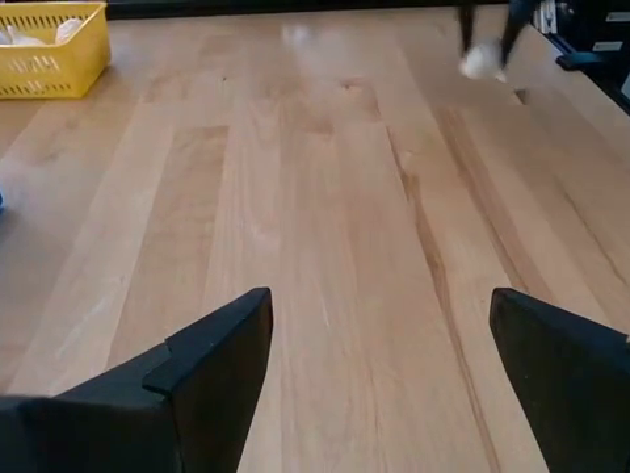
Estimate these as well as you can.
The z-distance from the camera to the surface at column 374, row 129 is 0.380 m.
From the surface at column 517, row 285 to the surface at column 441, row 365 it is 0.076 m.
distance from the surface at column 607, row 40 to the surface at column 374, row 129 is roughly 0.505 m
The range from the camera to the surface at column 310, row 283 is 0.263 m.
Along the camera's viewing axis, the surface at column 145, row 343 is 0.240 m out.
